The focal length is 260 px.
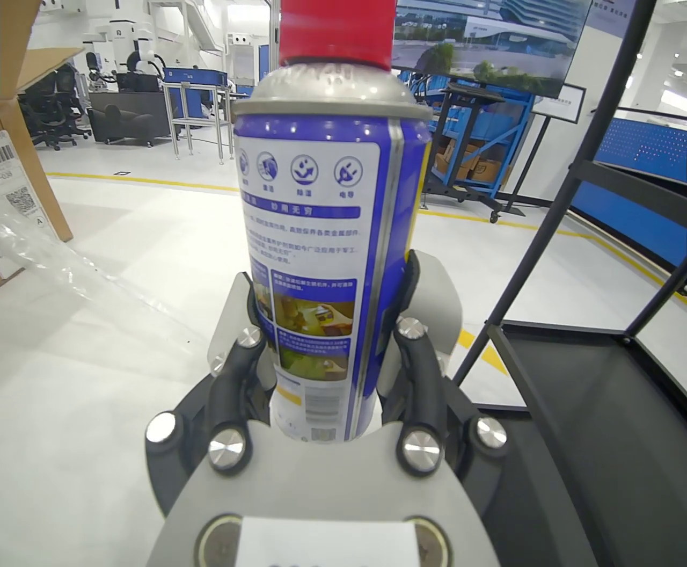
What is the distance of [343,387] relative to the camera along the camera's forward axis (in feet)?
0.336

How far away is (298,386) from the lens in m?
0.102

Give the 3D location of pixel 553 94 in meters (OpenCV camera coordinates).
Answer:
(1.866, -1.516, 1.933)

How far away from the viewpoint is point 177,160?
2812mm

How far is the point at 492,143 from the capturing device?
2.452 metres

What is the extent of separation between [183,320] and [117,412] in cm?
8.3

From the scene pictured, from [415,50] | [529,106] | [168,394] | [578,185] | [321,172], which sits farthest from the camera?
[529,106]

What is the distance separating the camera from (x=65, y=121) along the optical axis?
10.814ft

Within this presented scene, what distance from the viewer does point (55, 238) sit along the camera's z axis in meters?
0.284

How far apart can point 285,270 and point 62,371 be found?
216 mm

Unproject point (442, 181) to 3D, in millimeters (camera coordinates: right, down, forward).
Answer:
(1169, -994, 2663)

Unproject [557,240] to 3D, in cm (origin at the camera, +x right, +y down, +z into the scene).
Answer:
(196.7, -30.1, 209.0)

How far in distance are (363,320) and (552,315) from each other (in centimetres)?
165.6

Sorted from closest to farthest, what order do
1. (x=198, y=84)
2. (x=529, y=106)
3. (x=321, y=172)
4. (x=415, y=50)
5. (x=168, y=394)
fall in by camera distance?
(x=321, y=172)
(x=168, y=394)
(x=415, y=50)
(x=529, y=106)
(x=198, y=84)

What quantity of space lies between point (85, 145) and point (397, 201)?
473.0cm

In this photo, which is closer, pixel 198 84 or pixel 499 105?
pixel 499 105

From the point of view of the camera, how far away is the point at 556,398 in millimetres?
453

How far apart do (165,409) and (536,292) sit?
181.2 centimetres

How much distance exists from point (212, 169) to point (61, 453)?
303.4cm

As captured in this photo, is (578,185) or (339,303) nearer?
(339,303)

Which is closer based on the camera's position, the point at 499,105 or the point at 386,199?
the point at 386,199

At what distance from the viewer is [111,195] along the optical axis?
1.344ft

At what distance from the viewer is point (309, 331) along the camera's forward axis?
0.088 metres
